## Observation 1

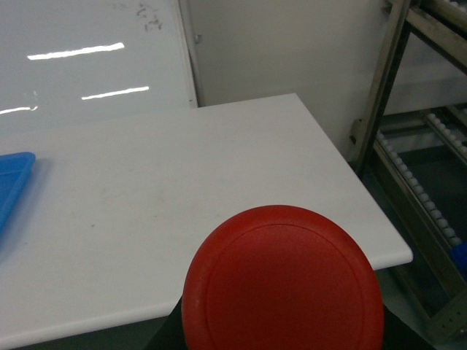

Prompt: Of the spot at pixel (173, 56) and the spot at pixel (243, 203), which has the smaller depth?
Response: The spot at pixel (243, 203).

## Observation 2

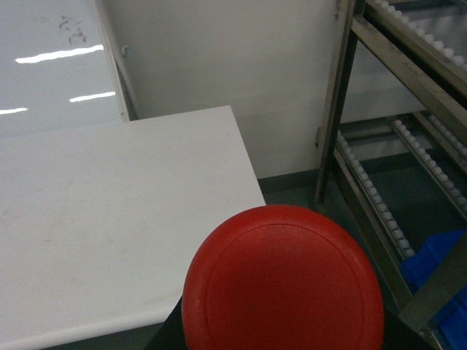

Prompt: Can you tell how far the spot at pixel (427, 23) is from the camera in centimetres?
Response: 100.6 cm.

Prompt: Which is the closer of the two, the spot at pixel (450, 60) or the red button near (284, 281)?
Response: The red button near (284, 281).

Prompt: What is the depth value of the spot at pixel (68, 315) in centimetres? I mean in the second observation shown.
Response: 37.8 cm.

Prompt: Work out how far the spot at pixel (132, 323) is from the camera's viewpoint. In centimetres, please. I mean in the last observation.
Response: 37.1 cm.

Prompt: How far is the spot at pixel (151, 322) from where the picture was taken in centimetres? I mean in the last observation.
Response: 37.4 cm.

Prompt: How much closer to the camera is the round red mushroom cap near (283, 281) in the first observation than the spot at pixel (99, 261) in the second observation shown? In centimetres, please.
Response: 36.8 cm.

